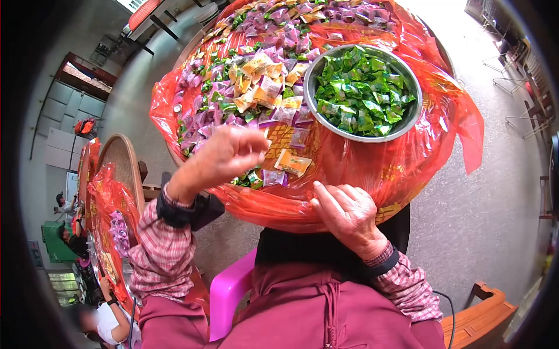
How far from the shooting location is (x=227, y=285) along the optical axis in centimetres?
34.9

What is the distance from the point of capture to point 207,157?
7.56 inches

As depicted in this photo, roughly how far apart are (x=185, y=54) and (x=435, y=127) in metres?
0.822

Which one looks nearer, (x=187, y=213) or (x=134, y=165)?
(x=187, y=213)

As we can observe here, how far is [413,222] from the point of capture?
0.770 metres

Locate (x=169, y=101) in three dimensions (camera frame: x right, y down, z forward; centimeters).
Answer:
(-37.4, -22.8, 41.4)

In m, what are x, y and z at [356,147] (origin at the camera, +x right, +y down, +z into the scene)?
(0.114, -0.051, 0.301)

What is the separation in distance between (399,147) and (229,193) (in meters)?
0.311

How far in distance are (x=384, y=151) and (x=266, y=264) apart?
0.369 meters

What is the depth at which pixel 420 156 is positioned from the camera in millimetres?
246

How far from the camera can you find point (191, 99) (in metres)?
0.418

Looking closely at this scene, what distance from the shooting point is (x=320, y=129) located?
32.9 centimetres

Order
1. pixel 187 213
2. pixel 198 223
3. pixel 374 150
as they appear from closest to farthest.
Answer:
pixel 187 213
pixel 198 223
pixel 374 150

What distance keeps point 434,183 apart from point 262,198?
0.972 m

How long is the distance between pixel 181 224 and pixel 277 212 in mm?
151

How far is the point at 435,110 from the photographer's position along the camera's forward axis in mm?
258

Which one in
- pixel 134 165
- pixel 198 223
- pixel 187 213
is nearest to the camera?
pixel 187 213

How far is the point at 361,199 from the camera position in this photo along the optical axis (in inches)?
9.57

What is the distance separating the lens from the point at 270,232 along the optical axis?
452 millimetres

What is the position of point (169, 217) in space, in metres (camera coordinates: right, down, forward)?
(-0.152, 0.052, 0.178)

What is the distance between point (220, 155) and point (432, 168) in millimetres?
336
